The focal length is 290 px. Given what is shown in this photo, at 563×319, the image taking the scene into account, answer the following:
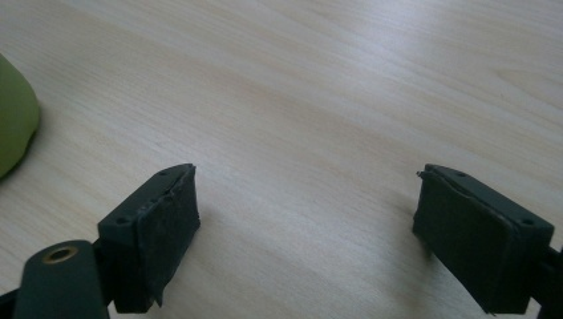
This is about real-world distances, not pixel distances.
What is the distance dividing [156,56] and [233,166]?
2.97 inches

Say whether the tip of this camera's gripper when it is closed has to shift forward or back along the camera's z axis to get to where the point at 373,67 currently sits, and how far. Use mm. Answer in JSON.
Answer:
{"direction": "forward", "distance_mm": 30}

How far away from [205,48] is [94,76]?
0.054m

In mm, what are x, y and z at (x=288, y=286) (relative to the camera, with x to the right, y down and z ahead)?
(3, 42, 94)

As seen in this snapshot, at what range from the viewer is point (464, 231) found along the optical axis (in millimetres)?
70

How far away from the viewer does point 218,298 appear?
0.092 meters

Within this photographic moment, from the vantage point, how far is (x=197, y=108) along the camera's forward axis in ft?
0.422

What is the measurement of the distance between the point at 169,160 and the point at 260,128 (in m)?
0.040

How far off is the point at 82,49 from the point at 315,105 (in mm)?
121

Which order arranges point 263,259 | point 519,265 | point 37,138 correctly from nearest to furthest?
1. point 519,265
2. point 263,259
3. point 37,138

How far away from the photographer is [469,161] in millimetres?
118

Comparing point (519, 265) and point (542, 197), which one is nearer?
point (519, 265)

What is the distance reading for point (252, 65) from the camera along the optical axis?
0.465 ft

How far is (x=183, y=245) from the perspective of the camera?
0.081 metres

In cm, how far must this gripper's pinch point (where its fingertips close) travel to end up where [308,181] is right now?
0.3

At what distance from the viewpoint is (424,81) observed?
139 mm

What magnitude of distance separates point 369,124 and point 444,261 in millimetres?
65

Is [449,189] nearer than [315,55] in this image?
Yes

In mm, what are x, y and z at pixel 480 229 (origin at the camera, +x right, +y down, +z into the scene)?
(45, 16, 65)

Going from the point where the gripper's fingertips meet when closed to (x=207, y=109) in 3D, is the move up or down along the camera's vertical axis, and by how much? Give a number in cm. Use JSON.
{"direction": "up", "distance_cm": 2.9}

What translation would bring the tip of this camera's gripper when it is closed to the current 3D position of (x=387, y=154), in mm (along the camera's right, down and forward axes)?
(35, -8, 7)

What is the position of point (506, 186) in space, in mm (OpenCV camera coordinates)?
(89, 11, 113)

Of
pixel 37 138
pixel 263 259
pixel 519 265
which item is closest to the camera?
pixel 519 265

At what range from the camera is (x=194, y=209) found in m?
0.089

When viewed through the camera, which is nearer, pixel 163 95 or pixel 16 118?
pixel 16 118

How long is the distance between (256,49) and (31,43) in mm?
116

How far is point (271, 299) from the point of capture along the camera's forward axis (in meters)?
0.092
